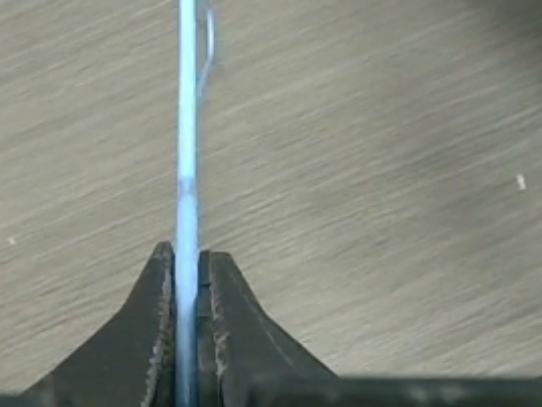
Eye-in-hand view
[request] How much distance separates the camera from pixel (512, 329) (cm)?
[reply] 42.6 centimetres
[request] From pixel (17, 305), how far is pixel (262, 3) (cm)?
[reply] 22.9 centimetres
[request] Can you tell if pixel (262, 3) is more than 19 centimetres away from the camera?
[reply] yes
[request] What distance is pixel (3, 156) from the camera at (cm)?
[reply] 45.0 centimetres
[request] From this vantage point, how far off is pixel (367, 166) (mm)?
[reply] 451 millimetres
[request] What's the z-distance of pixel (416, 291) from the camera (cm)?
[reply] 43.1 centimetres
